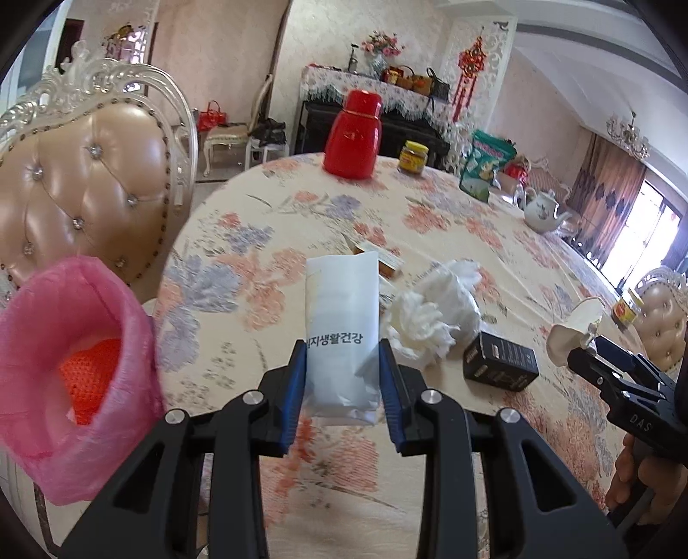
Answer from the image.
Okay, so there's the white packet @ (342, 286). Is the black box @ (495, 361) farther from the camera than that, or closer?
Answer: farther
Is the black box @ (495, 361) on the right-hand or left-hand side of the white packet @ (342, 286) in this picture?
Answer: right
Would the white packet @ (342, 286) be narrow enough for fingers opened to 2cm?
Answer: no
